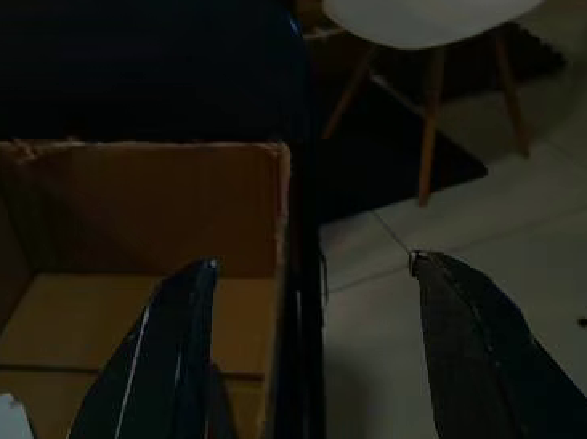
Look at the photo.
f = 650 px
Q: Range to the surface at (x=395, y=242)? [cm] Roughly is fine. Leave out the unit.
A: 138
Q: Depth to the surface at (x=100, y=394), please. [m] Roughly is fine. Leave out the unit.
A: 0.08
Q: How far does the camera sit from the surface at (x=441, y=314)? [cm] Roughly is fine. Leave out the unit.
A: 10
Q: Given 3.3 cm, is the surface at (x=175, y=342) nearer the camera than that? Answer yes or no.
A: no
